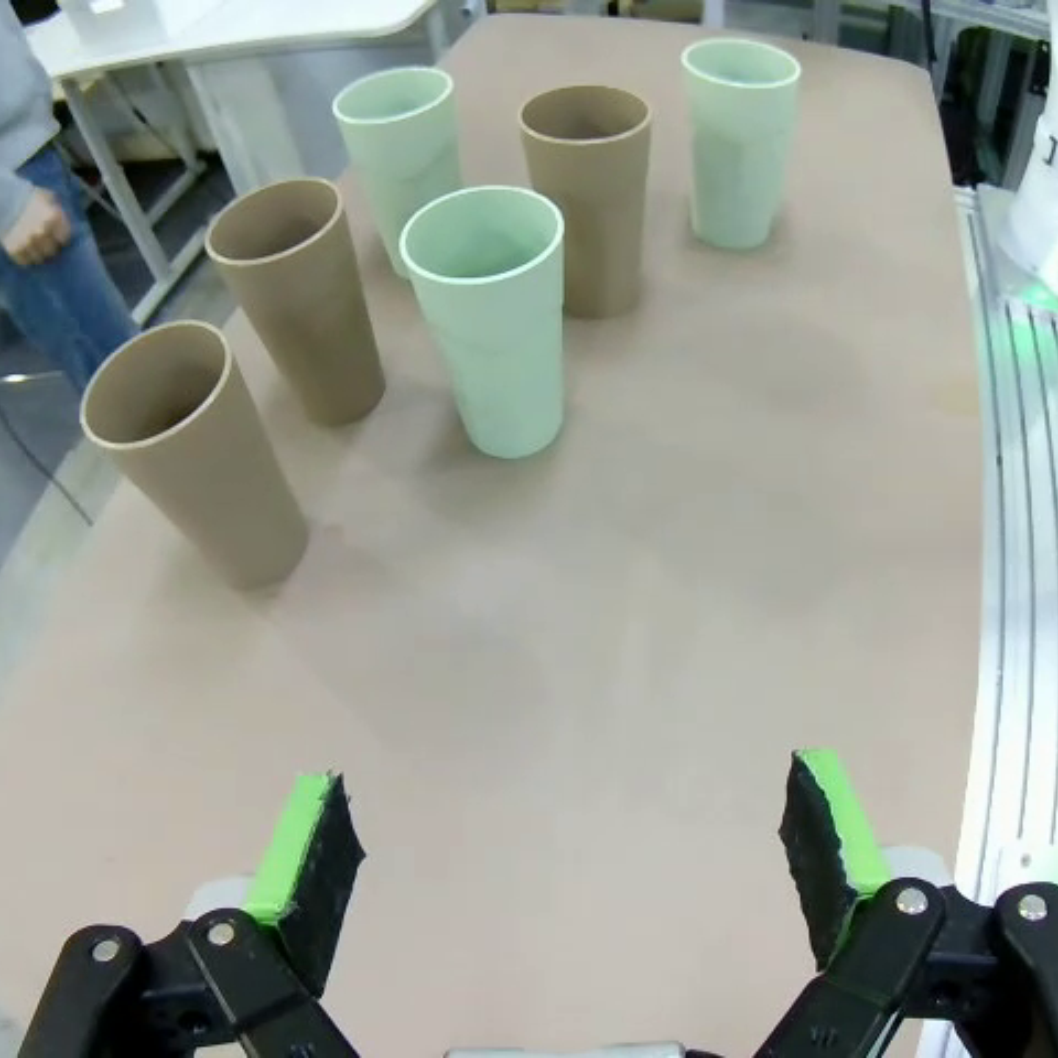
Suppose I flip the picture like a mirror. Where does the mint cup at pixel 481,252 land relative to the brown cup at pixel 316,298: right or left? -> left
Of the wide cup at pixel 252,530 or the mint cup at pixel 481,252, which one would someone be wrong to call the one on the left in this photo? -> the mint cup
